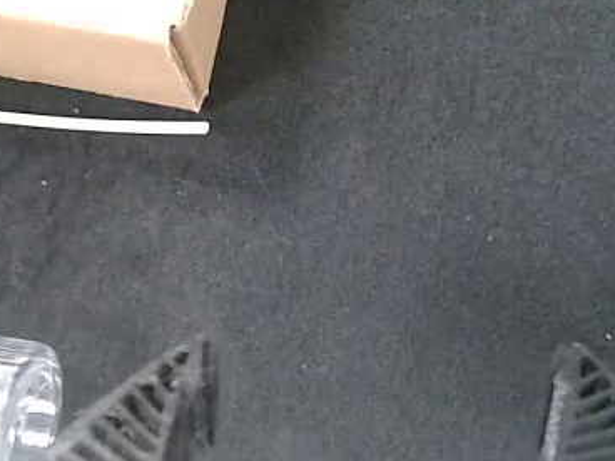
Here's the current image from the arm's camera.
### Camera-to-surface at (4,106) range?
Roughly 21.6 centimetres.

### Depth estimate for the surface at (533,268), please.
About 20.4 centimetres from the camera.

### Give me the range from the camera to the surface at (296,102).
I'd estimate 21.3 centimetres.

### Give me the range from the camera to the surface at (131,284).
The camera is 20.7 centimetres from the surface at (131,284).

### From this vantage point, how far off is the surface at (84,278)?
About 20.8 centimetres from the camera.

### Can you estimate how far the surface at (4,106) is from the surface at (131,284)?
About 6.4 centimetres apart.

### how far away is the surface at (432,390) from the camera in this shot
It's 20.0 centimetres away.

